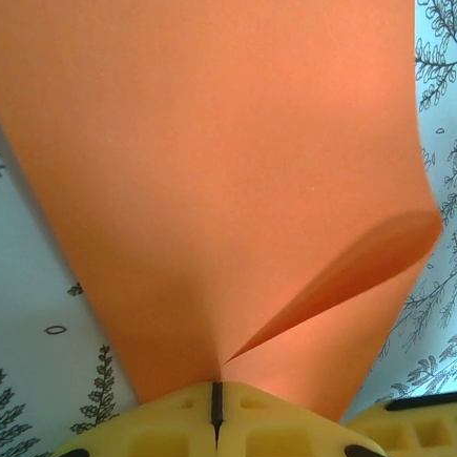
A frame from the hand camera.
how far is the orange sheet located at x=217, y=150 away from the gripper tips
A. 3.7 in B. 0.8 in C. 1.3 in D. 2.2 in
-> D
